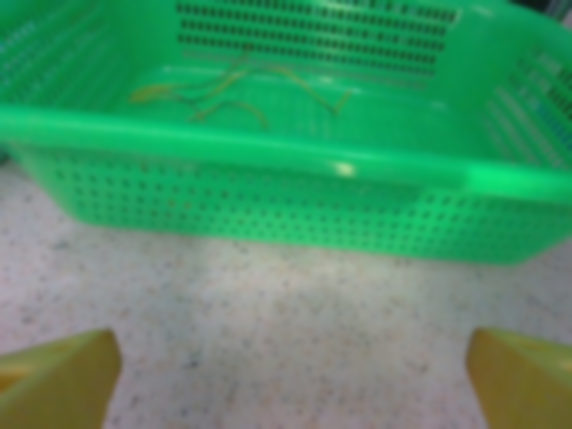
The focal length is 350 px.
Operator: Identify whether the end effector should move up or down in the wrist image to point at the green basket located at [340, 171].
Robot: up
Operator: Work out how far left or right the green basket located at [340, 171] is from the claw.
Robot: right: 0.016 metres
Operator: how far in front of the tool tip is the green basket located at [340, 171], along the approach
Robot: approximately 0.046 metres
